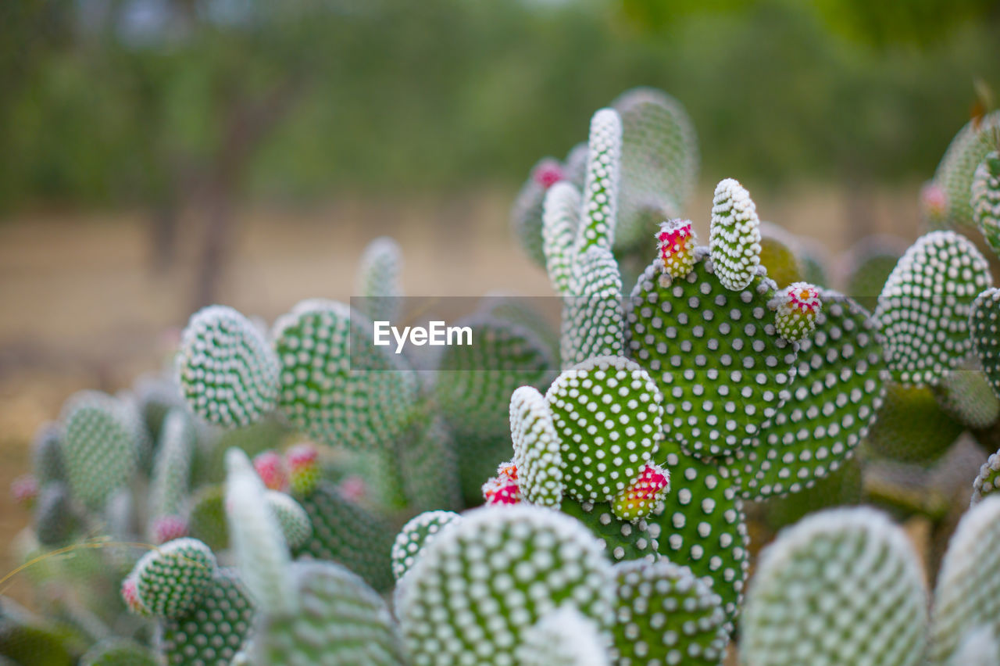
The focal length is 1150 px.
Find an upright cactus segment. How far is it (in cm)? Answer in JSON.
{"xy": [820, 404], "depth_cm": 59.8}
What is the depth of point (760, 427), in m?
0.583
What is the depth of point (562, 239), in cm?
63.5
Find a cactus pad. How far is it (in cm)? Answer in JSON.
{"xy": [836, 594], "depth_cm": 42.8}
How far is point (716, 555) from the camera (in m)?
0.569
